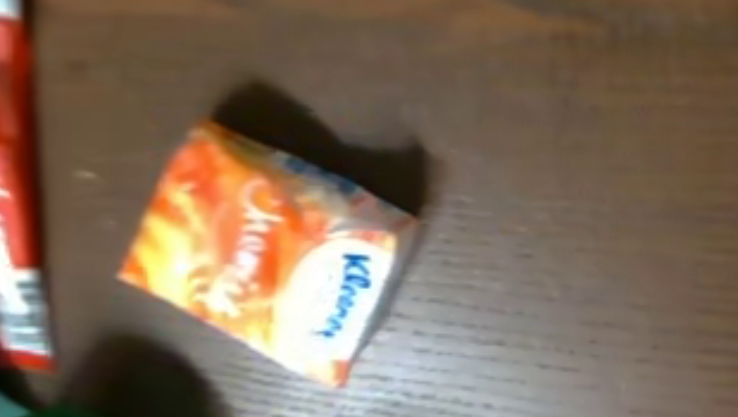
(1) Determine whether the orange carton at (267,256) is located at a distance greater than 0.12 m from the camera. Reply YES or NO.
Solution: YES
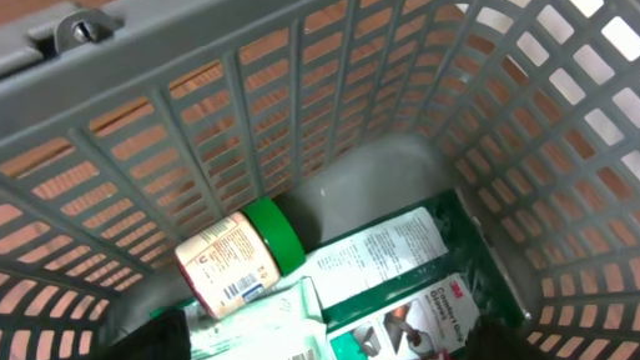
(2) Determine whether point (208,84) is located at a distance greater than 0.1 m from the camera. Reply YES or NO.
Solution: YES
